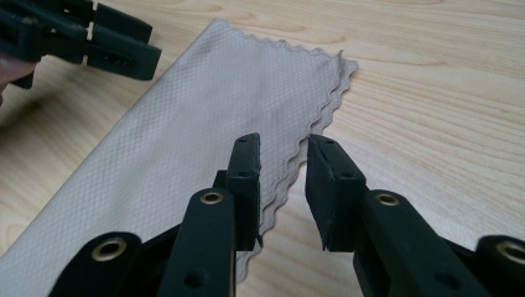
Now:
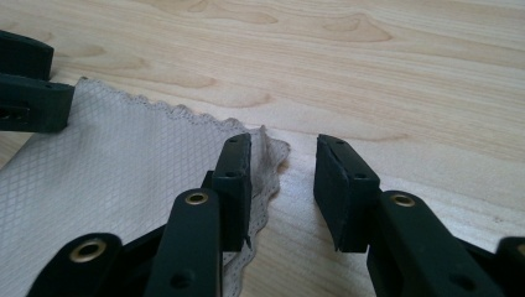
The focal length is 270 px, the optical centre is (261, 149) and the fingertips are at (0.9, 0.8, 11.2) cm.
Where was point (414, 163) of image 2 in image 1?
[447, 79]
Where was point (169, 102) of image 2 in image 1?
[273, 38]
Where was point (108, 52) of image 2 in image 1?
[225, 9]
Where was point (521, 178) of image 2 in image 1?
out of view
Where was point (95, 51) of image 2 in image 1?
[216, 8]
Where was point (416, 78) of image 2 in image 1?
[458, 28]
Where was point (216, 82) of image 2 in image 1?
[305, 28]
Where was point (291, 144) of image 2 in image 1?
[358, 65]
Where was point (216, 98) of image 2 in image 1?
[305, 38]
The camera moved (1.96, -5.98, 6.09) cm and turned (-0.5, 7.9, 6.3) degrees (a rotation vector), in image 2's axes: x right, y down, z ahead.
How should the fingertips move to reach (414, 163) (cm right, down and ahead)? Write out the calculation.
Same point in image 1: (447, 79)
Lens distortion: small
With the camera's turn undone = (447, 79) rotated by (0.5, -7.9, -6.3) degrees = (389, 65)
Parallax in y = 65 − 163 = -98 px
Pixels from centre = 65 − 149 = -84 px
Depth = (focal length × move down − pixels from centre × move ahead) / parallax = (270 × (-5.98) − (-84) × 6.09) / (-98) = (-1614.6 − (-511.56)) / (-98) = -1103.04 / (-98) = 11.3 cm
Right of the camera = (x − centre x) × depth / focal length = (414 − 261) × 11.3 / 270 = 6.4 cm
Down from the camera = (y − centre y) × depth / focal length = (163 − 149) × 11.3 / 270 = 0.6 cm
Offset = (right, down, depth) − fingertips = (6.4, 0.6, 11.3) − (0.9, 0.8, 11.2) = (5.5, -0.2, 0.1) cm
Would closing now pinch that exact spot? no
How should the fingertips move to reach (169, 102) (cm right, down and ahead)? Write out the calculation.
Same point in image 1: (273, 38)
Lens distortion: small
With the camera's turn undone = (273, 38) rotated by (0.5, -7.9, -6.3) degrees = (223, 36)
Parallax in y = 36 − 102 = -66 px
Pixels from centre = 36 − 149 = -113 px
Depth = (focal length × move down − pixels from centre × move ahead) / parallax = (270 × (-5.98) − (-113) × 6.09) / (-66) = (-1614.6 − (-688.17)) / (-66) = -926.43 / (-66) = 14.0 cm
Right of the camera = (x − centre x) × depth / focal length = (169 − 261) × 14.0 / 270 = -4.8 cm
Down from the camera = (y − centre y) × depth / focal length = (102 − 149) × 14.0 / 270 = -2.4 cm
Offset = (right, down, depth) − fingertips = (-4.8, -2.4, 14.0) − (0.9, 0.8, 11.2) = (-5.7, -3.2, 2.8) cm
Would closing now pinch that exact spot? no
